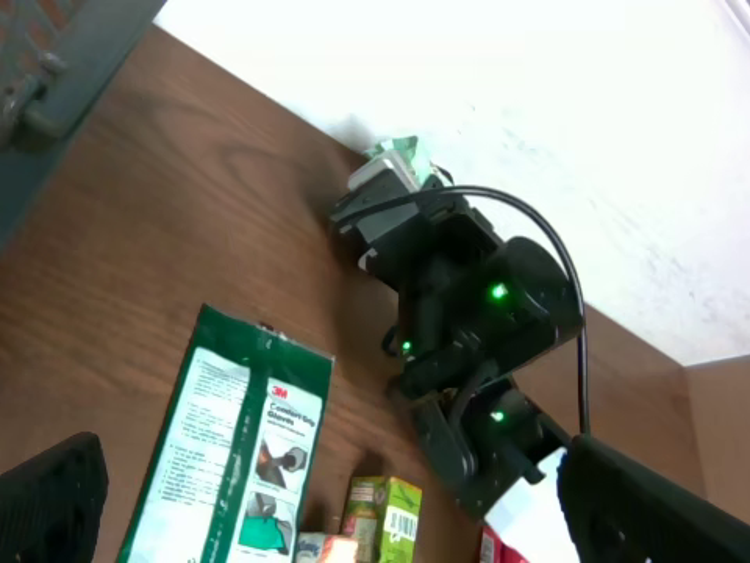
1. Left/right offset of the green packet at pixel [225, 482] with respect to the end effector? Round it. Reply in plain English.
Roughly 3 inches to the left.
2. How much does the wrist need to advance for the fingertips to be even with the green packet at pixel [225, 482]? Round it. Reply in plain English.
Still 8 inches.
